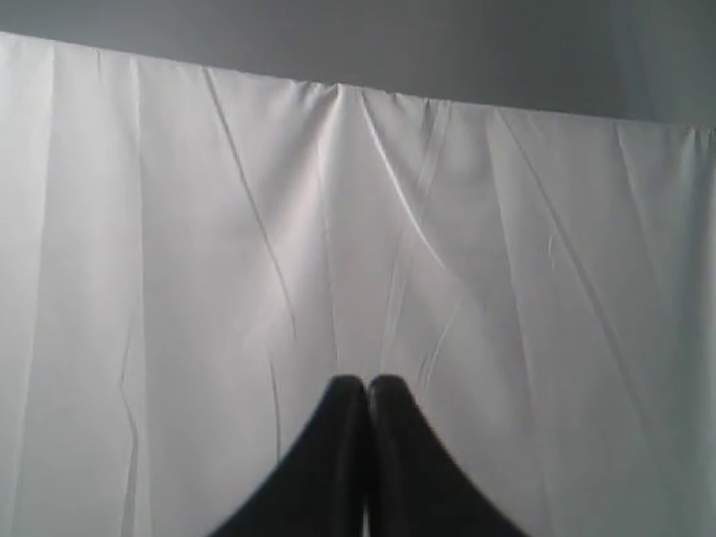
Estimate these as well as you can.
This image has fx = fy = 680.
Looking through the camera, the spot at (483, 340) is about 83.8 centimetres away.
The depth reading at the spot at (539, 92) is 115.2 centimetres.
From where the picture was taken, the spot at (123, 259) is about 74.5 centimetres away.
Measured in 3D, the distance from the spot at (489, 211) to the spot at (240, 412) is 41.3 centimetres.
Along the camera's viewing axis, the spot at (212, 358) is 74.5 centimetres out.
